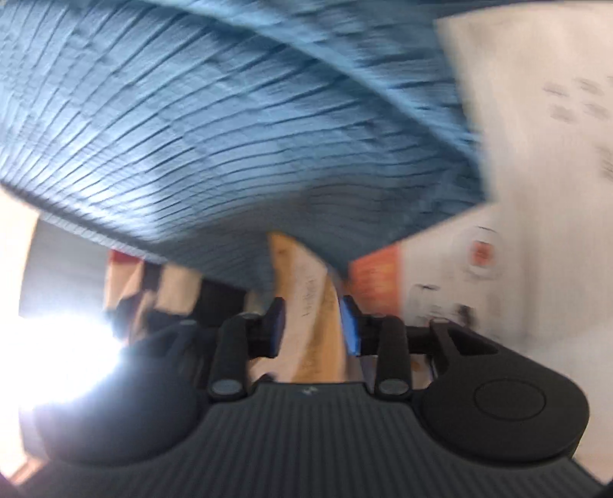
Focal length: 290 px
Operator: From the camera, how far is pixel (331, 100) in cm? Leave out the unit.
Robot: 12.5
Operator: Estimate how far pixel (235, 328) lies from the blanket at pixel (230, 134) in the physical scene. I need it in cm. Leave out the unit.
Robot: 11.3
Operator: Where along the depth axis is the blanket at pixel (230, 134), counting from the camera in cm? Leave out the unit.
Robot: 15.1
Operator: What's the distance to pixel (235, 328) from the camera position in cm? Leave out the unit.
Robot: 8.7
